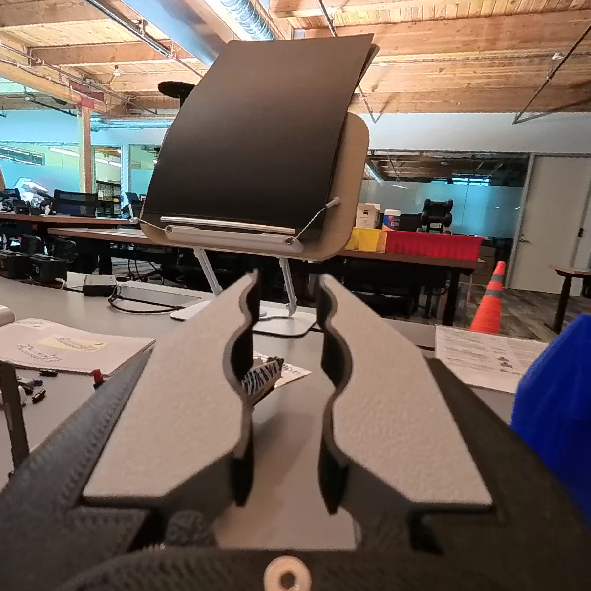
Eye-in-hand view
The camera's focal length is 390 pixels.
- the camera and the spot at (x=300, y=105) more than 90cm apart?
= no
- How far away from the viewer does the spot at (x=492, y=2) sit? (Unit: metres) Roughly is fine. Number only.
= 4.57
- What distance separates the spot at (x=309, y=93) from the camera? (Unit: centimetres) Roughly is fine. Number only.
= 64
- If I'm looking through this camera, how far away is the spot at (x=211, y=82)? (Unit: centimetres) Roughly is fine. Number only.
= 71
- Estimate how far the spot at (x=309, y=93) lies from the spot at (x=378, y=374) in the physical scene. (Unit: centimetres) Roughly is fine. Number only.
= 64
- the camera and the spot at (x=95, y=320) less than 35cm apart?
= no
